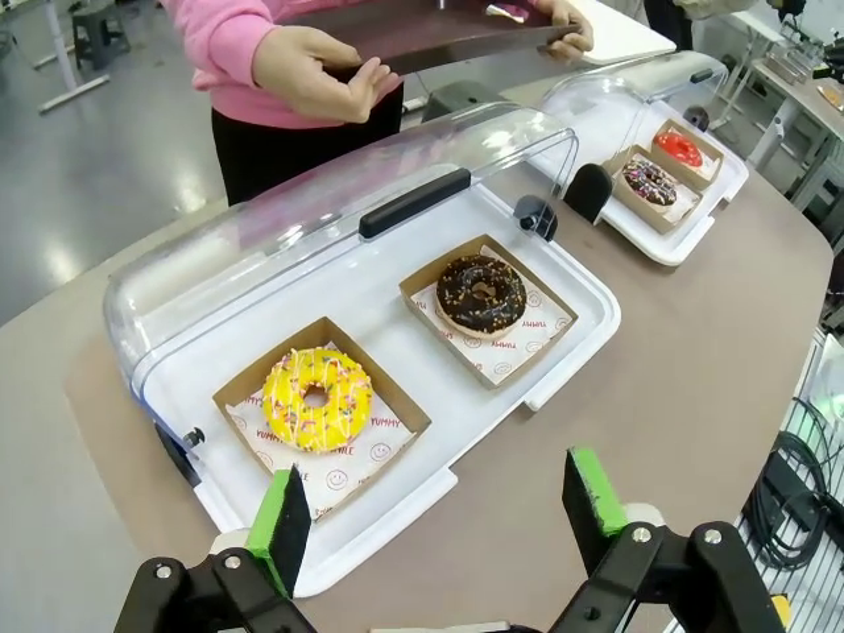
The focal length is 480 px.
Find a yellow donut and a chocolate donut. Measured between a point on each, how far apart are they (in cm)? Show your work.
Yellow donut: pixel (314, 429), depth ≈ 37.9 cm
Chocolate donut: pixel (482, 297), depth ≈ 48.0 cm
Gap in the image plane ≈ 18.7 cm
Depth gap = 48.0 - 37.9 = 10.1 cm
Straight-line distance = sqrt(gap in the image plane^2 + depth gap^2) = sqrt(18.7^2 + 10.1^2) = 21.3 cm
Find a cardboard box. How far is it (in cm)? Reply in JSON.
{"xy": [429, 273], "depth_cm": 49.8}
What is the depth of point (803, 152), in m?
2.875
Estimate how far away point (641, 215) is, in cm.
61.4
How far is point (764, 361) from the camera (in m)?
0.529
